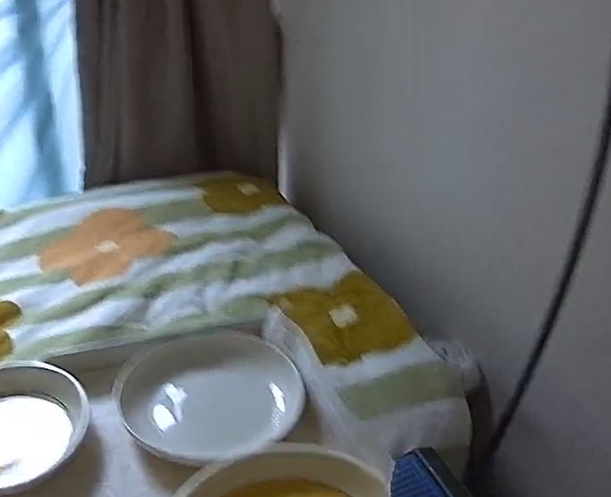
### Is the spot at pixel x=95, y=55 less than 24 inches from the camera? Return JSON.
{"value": false}

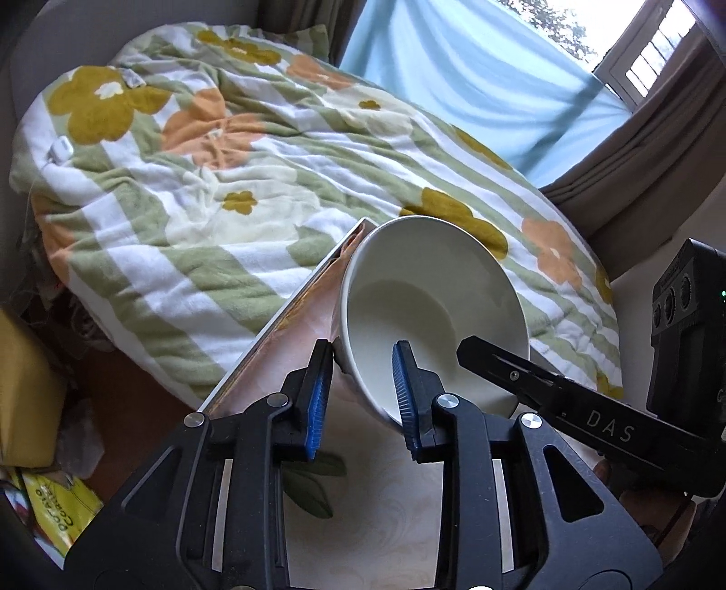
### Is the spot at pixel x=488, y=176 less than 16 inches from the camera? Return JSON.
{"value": false}

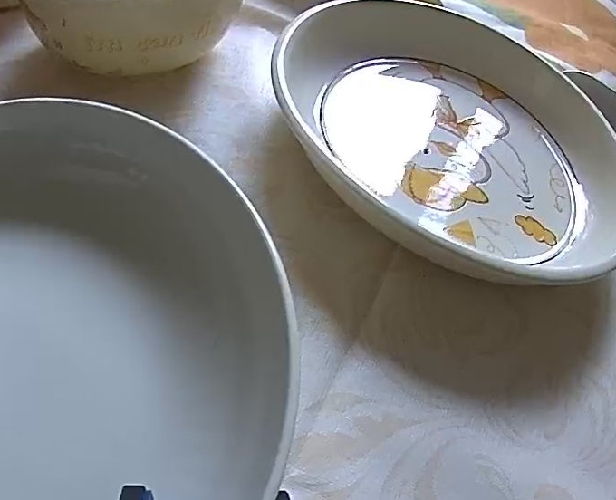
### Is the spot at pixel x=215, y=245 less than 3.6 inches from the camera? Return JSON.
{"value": false}

